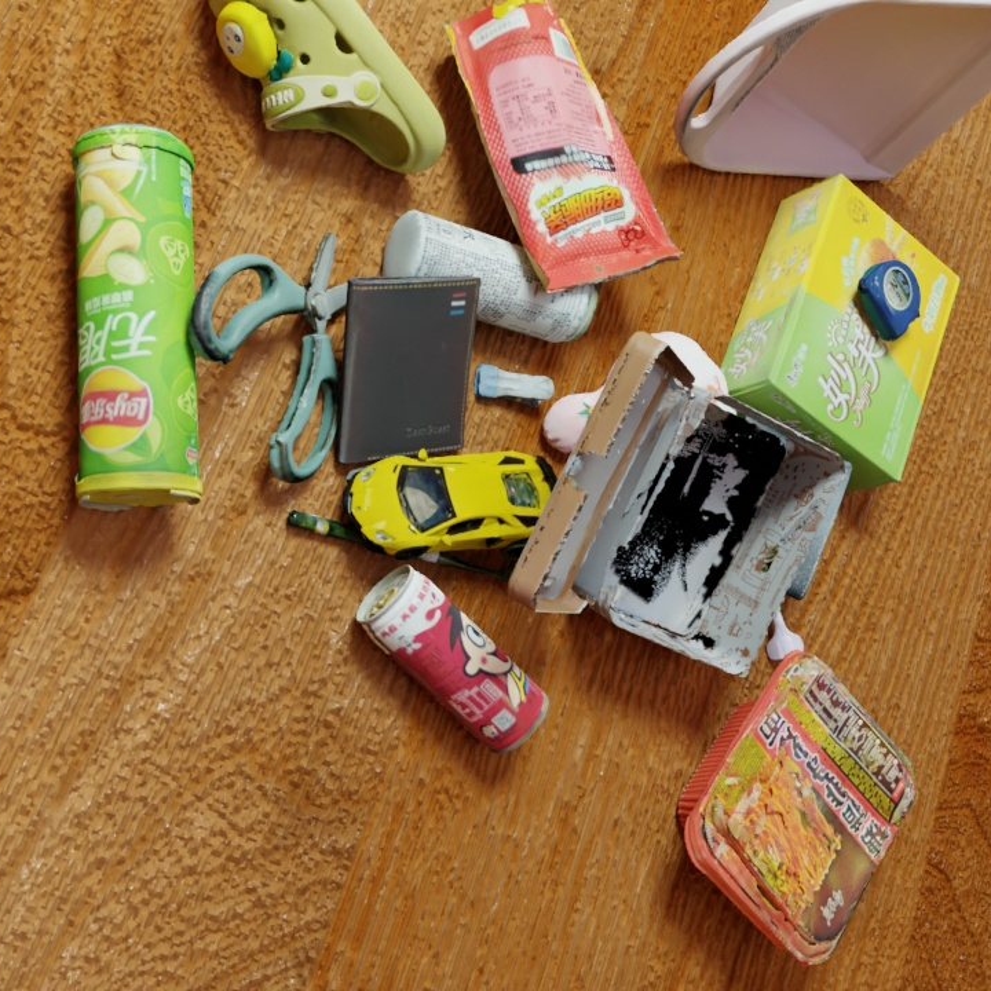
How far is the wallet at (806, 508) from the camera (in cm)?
97.7
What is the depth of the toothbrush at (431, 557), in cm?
84.4
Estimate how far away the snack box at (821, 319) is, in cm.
103.4
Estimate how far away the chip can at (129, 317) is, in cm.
73.9
